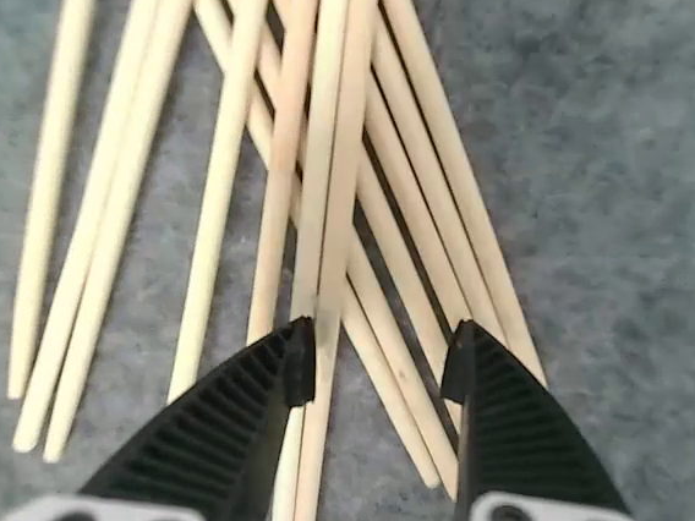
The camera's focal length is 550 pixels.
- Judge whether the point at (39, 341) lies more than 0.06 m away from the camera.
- yes
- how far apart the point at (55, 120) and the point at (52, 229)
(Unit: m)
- approximately 0.026 m
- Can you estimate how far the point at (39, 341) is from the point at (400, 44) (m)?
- approximately 0.116 m
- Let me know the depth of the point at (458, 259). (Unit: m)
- approximately 0.131 m
